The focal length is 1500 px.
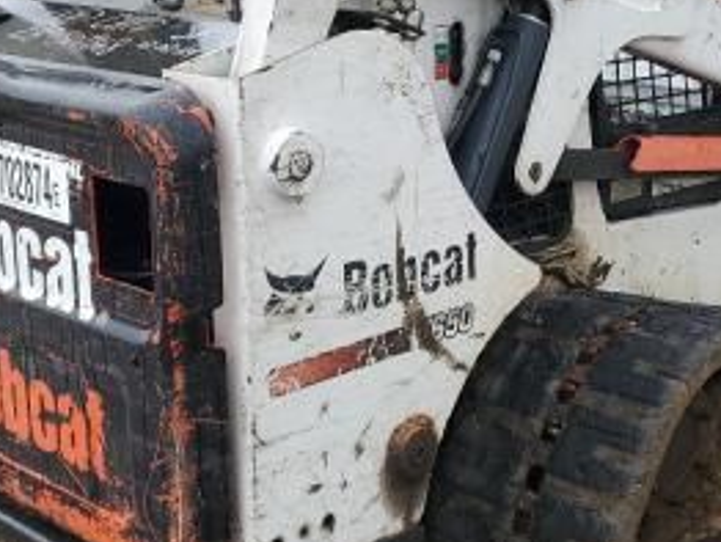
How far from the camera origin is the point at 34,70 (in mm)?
2770

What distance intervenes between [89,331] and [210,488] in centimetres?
36

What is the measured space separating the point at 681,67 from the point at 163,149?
1.36 meters

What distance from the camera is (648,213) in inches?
135

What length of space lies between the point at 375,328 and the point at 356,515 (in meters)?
0.35

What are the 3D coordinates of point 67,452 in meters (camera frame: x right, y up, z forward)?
(-0.53, -0.33, 2.77)

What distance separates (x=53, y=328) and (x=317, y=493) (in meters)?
0.56

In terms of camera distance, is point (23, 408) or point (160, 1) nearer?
point (23, 408)

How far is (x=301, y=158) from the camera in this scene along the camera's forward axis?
241cm

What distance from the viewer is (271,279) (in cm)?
243

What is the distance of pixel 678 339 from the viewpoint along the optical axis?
2823 millimetres

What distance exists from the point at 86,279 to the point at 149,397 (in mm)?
259

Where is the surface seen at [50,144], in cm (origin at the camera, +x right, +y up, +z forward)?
(-54, 22, 265)

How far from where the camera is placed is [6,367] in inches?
114

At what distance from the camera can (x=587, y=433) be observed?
274 cm

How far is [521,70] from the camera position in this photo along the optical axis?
2.85m

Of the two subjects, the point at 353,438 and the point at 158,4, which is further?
the point at 158,4

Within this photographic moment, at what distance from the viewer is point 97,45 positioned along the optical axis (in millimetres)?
2950

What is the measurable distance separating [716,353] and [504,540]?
0.53 metres

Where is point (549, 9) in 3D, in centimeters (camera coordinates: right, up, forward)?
(37, 51, 288)

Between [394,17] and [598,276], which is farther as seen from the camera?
[598,276]
